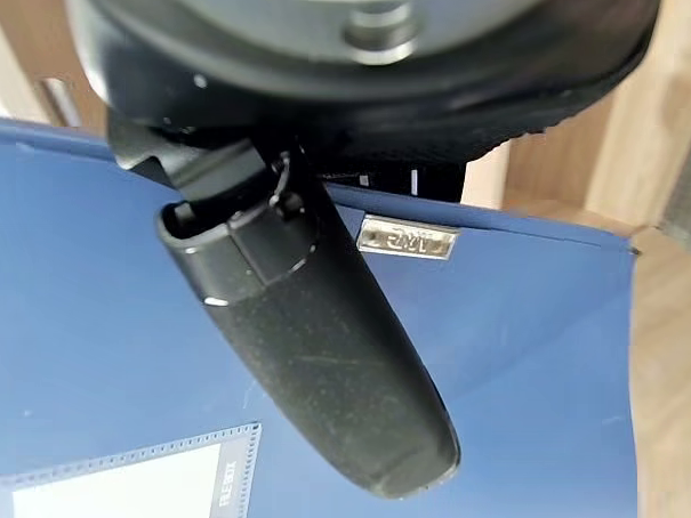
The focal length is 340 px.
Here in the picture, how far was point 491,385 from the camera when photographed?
0.143m

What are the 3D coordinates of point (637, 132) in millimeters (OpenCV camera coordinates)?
(481, -208, 576)

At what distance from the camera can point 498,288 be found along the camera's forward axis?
12.4cm

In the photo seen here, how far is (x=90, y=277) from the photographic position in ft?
0.299

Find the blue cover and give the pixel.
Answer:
(529,358)

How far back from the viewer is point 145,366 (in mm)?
104

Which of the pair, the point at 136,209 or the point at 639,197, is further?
the point at 639,197

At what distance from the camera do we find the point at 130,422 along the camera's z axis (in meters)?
0.109

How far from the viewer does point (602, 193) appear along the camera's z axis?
0.659 meters

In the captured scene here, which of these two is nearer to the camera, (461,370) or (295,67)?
(295,67)

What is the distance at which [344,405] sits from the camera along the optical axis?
6.9 centimetres

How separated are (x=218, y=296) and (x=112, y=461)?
0.099 metres

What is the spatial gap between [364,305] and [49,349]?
0.312 ft

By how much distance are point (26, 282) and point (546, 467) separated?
0.219m

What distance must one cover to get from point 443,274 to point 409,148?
6.2 centimetres

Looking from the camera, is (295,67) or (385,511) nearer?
(295,67)

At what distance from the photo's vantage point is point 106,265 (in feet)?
0.298

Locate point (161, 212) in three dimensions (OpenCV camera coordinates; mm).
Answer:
(-32, -8, 61)
